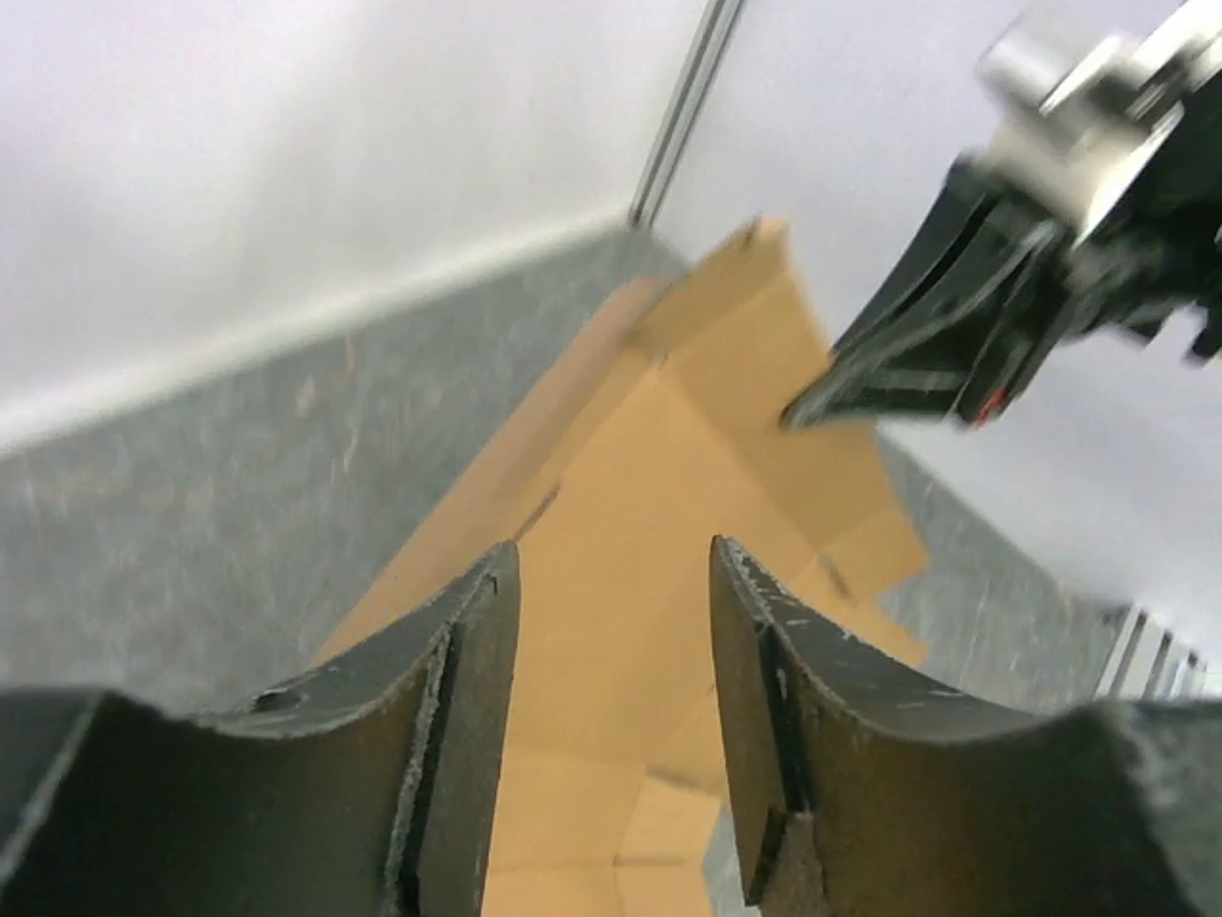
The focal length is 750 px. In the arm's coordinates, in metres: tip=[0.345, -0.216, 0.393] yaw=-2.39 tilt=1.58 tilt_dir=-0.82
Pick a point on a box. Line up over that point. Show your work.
Box: pixel (646, 447)
Spot straight below the gripper: (435, 911)
Error right in the picture ≈ 0.042 m
Error up in the picture ≈ 0.127 m
Picture right, in the arm's axes = (cos(yaw), sin(yaw)) = (cos(-2.39), sin(-2.39)) = (-0.731, -0.683)
Picture up, in the arm's axes = (-sin(yaw), cos(yaw)) = (0.683, -0.731)
Move = error right × picture right + error up × picture up = 0.042 × (-0.731, -0.683) + 0.127 × (0.683, -0.731) = (0.056, -0.122) m
New position = tip + move = (0.345, -0.216) + (0.056, -0.122) = (0.401, -0.338) m
Distance to move = √(0.056² + (-0.122)²) = 0.134 m
Lined up already (within 0.02 m)? 0.134 ≥ 0.02, so no
